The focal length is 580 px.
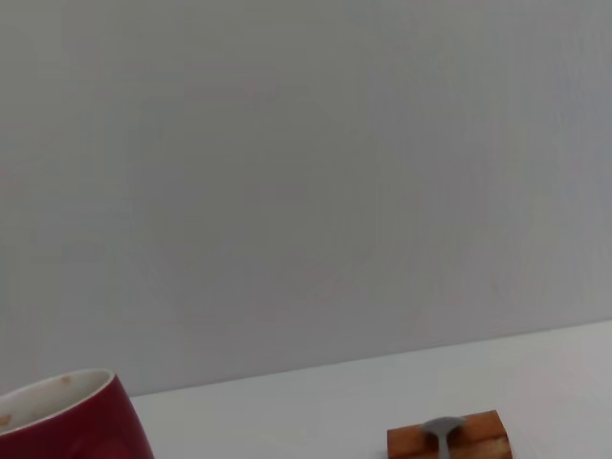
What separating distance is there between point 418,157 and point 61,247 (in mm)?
326

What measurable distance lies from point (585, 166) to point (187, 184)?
30.8 centimetres

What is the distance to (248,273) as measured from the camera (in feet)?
1.62

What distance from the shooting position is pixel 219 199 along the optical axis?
0.48 meters

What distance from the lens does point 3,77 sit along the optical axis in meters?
0.49

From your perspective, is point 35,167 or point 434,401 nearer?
point 434,401

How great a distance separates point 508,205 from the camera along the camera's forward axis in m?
0.44

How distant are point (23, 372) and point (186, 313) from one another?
0.19 metres

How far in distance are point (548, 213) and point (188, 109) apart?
29.0cm

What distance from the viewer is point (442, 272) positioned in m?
0.46

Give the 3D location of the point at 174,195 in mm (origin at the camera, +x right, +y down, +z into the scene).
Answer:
(-116, -30, 489)

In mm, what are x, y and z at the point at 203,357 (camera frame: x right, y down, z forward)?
(-99, 114, 526)

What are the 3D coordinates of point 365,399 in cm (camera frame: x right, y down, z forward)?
(3.8, 12.0, 41.4)

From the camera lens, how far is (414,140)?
0.44 metres

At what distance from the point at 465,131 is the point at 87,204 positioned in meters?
0.32

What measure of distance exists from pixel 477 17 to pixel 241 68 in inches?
6.99

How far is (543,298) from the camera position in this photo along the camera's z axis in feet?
1.49

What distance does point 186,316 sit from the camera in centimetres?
51.8

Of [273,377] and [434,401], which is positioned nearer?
[434,401]

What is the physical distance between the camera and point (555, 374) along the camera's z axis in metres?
0.38
